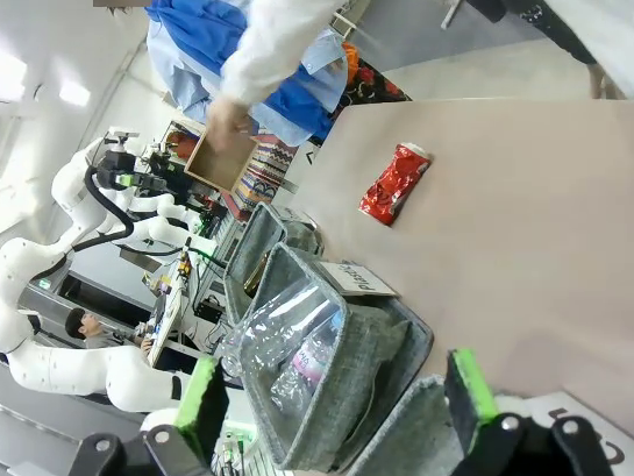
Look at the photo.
Query: I'd like the distance from the camera to point (519,90). Answer in m. Round it.
Result: 1.7 metres
Query: What distance is there between point (519,90) and point (93,93)? Answer in m. Round it.
Result: 4.9 metres
Query: Would you say point (183,80) is behind point (248,154), depth-wise, from the camera's view? Return a boolean.
Result: false
Query: Can you tell how far point (481,59) is from the camera? Answer in m. Round it.
Result: 2.1 metres
Query: Depth estimate for point (21,38), please. Answer in m. Round it.
Result: 2.3 metres
Query: How far into the scene is point (545,275), counting from the camera? Answer in m. Round it.
Result: 0.3 metres
